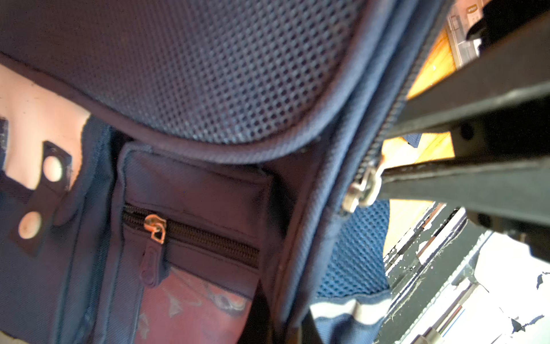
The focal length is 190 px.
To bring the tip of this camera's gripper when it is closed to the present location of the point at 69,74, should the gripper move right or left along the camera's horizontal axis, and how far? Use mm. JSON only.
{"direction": "left", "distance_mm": 88}

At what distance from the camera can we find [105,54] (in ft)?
0.243

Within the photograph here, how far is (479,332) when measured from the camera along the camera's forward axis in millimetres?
349

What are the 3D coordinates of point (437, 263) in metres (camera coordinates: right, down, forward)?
(0.256, 0.148, 0.310)

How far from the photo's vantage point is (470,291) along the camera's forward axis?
334 mm

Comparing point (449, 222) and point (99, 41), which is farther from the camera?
point (449, 222)

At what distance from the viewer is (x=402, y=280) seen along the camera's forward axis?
0.974 feet

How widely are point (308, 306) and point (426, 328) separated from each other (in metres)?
0.401

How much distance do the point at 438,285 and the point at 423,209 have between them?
0.425 feet

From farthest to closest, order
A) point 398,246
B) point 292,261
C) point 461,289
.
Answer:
point 461,289
point 398,246
point 292,261

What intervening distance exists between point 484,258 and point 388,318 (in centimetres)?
20.5

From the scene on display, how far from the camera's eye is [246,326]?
6.1cm

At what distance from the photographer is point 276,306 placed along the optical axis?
6.6cm

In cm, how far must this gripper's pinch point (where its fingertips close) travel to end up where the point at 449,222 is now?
35.1

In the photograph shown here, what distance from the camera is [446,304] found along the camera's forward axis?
0.323 meters

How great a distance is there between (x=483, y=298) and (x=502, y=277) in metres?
0.052

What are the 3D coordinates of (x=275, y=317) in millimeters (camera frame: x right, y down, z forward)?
(-1, 48, 65)

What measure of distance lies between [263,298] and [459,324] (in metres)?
0.466

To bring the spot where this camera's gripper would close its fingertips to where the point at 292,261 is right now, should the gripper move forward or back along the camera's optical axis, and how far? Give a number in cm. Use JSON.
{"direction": "back", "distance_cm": 2.4}

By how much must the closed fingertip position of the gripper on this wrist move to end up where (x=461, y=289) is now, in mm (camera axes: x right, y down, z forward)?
(313, 146, 234)

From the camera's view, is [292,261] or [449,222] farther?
[449,222]

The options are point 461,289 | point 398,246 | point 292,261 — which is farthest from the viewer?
point 461,289

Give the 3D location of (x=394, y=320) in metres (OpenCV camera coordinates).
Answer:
(0.180, 0.224, 0.299)

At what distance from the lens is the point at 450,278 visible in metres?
0.320

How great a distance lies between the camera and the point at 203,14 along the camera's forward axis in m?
0.058

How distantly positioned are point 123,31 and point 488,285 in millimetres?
567

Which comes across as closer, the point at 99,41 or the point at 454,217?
the point at 99,41
